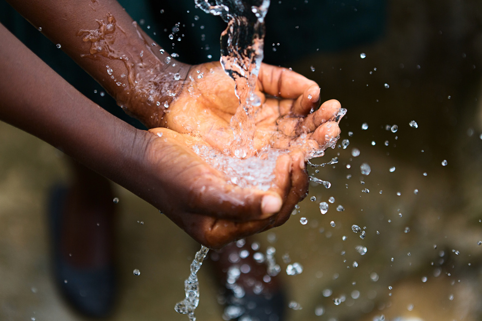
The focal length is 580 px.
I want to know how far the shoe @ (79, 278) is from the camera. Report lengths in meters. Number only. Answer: 0.909
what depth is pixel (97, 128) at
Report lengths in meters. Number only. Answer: 0.583
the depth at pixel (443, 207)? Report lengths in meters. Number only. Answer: 0.933
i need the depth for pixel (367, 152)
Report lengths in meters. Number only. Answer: 0.957
